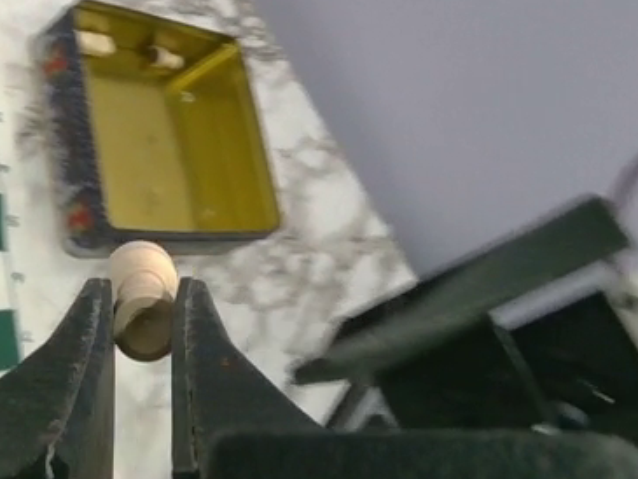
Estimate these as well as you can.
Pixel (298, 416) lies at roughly 8.4 centimeters from the camera.
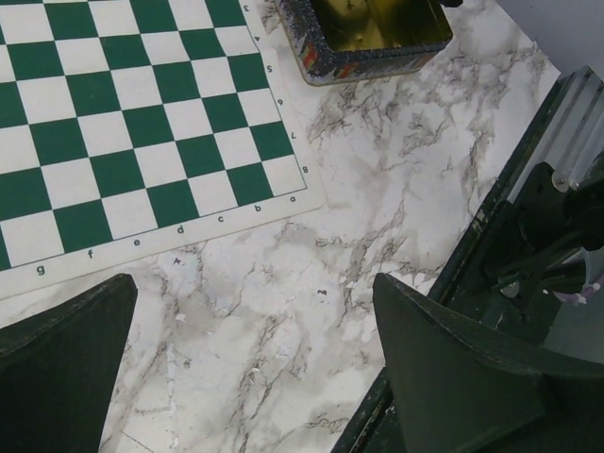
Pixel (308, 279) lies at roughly 38.4 centimeters from the camera.
